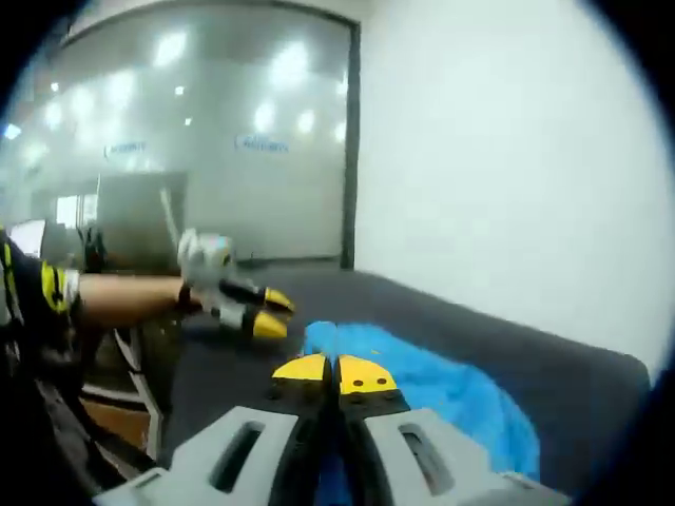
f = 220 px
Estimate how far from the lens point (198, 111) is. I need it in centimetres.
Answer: 67.8
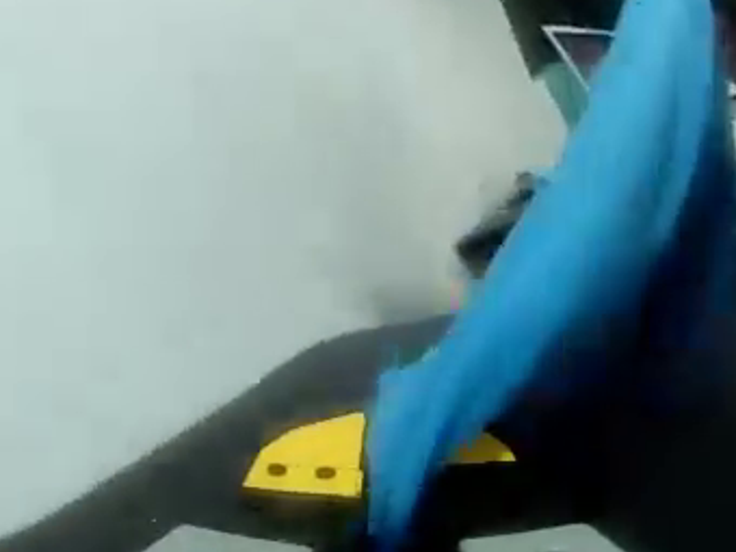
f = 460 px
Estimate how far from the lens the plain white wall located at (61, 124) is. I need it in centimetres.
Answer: 51.9
